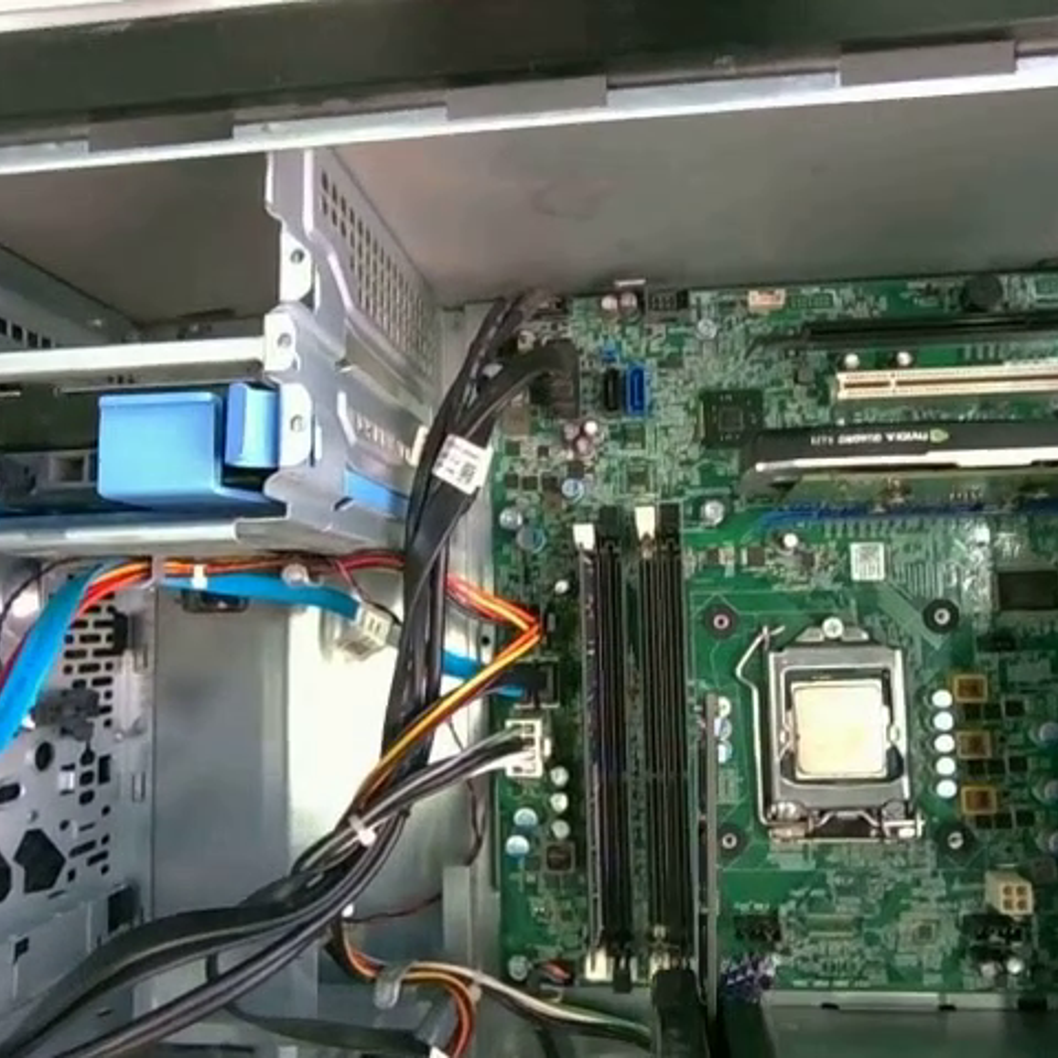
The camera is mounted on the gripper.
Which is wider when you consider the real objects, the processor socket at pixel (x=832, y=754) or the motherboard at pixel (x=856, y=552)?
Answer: the motherboard
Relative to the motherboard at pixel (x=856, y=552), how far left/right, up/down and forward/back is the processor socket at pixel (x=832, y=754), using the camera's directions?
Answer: left 1.1 cm / down 7.0 cm / back 0.7 cm
